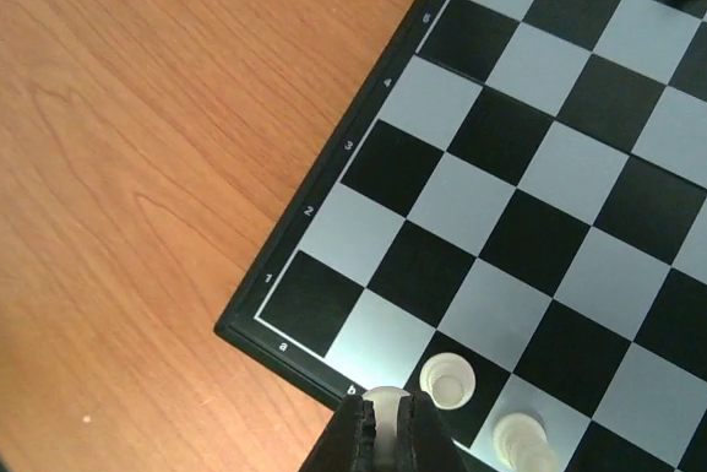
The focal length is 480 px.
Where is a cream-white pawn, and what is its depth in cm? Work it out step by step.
Location: (446, 373)
Opposite edges: (430, 358), (467, 401)
Size in pixels = √((467 - 430)² + (401 - 358)²) = 57 px
Actual size ≈ 2.0 cm
Depth = focal length · actual size / size in pixels = 480 · 2.0 / 57 = 16.8 cm
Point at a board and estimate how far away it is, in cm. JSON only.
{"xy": [536, 199], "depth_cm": 18.4}
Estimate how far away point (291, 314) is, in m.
0.189
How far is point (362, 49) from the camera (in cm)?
22.2
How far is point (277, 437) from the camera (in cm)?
19.7
